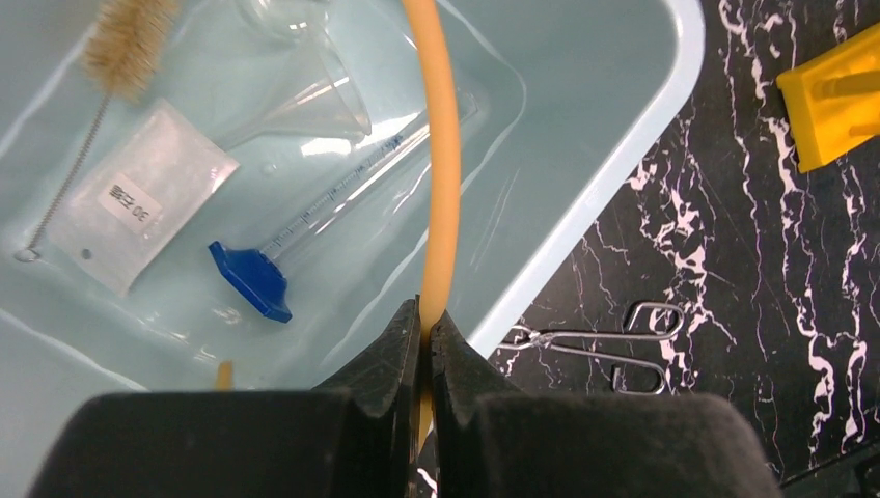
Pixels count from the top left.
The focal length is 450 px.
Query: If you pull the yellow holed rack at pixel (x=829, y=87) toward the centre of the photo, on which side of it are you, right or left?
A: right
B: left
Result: B
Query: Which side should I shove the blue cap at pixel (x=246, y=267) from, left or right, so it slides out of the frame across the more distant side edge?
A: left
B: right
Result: A
